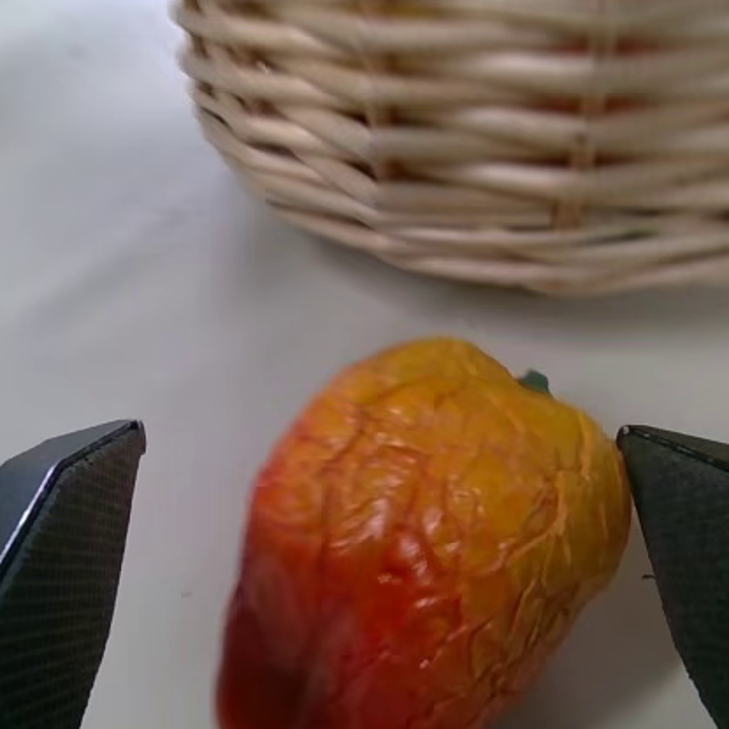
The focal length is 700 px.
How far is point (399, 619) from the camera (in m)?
0.08
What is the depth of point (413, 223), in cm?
14.0
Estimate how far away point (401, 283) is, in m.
0.15
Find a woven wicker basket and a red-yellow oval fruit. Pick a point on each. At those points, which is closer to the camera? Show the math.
Woven wicker basket: pixel (561, 137), depth: about 11.6 cm
Red-yellow oval fruit: pixel (440, 520), depth: about 8.4 cm
Depths: 8.4 < 11.6
Closer: red-yellow oval fruit
